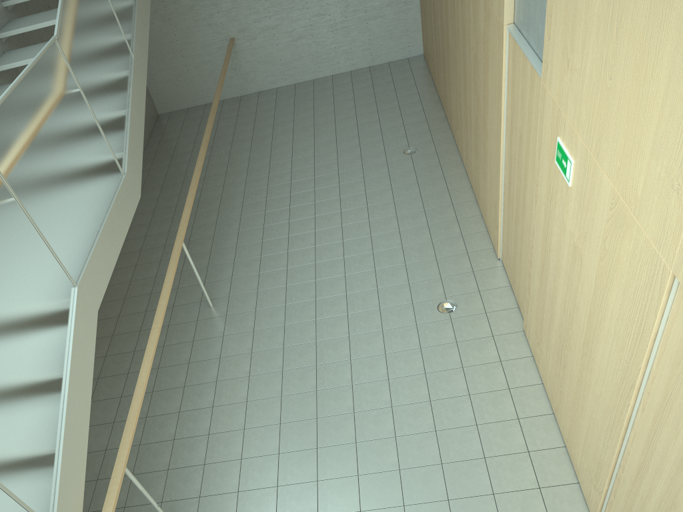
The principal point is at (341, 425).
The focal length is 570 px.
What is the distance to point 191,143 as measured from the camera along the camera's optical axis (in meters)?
8.98

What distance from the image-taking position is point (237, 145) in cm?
861

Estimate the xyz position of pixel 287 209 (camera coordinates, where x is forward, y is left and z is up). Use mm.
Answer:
(7125, 684, 2716)

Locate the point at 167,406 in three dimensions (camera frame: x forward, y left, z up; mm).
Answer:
(5285, 1621, 179)

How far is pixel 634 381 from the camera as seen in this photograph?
2.75 m

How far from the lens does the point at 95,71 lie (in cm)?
452

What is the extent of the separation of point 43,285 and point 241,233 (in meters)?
3.92

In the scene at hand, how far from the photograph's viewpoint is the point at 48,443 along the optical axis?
3.25 meters

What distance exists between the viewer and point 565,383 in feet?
13.0

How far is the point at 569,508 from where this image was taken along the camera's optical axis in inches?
153

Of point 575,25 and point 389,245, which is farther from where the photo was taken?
point 389,245

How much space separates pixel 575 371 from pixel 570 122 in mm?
1457

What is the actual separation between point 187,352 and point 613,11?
442 centimetres

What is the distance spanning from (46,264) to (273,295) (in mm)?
2812

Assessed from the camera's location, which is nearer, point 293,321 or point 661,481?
point 661,481

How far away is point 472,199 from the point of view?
6474 millimetres

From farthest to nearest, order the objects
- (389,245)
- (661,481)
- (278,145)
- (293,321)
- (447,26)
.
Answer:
1. (278,145)
2. (447,26)
3. (389,245)
4. (293,321)
5. (661,481)

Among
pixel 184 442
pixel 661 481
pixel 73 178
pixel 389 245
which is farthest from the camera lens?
pixel 389 245

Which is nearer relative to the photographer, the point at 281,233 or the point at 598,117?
the point at 598,117

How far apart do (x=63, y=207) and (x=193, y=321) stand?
2303 mm

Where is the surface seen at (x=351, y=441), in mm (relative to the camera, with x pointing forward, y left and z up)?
(4610, -79, -131)

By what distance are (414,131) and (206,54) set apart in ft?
13.6

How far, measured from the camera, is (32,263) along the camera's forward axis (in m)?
3.35
